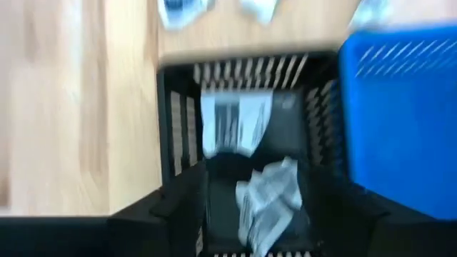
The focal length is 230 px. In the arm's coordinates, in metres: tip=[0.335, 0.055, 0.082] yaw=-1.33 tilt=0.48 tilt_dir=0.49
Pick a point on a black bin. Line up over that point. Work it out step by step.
Black bin: at (223, 193)
Going straight down, the gripper lands at: (254, 163)
Error right in the picture ≈ -0.025 m
Error up in the picture ≈ -0.024 m
Picture right, in the arm's axes = (cos(yaw), sin(yaw)) = (cos(-1.33), sin(-1.33)) = (0.238, -0.971)
Picture up, in the arm's axes = (-sin(yaw), cos(yaw)) = (0.971, 0.238)
Move = error right × picture right + error up × picture up = -0.025 × (0.238, -0.971) + (-0.024) × (0.971, 0.238) = (-0.029, 0.019) m
Target = tip + move = (0.335, 0.055) + (-0.029, 0.019) = (0.306, 0.074) m
Distance to move = √((-0.029)² + 0.019²) = 0.035 m
Lined up before the move (within 0.02 m)? 0.035 ≥ 0.02, so no
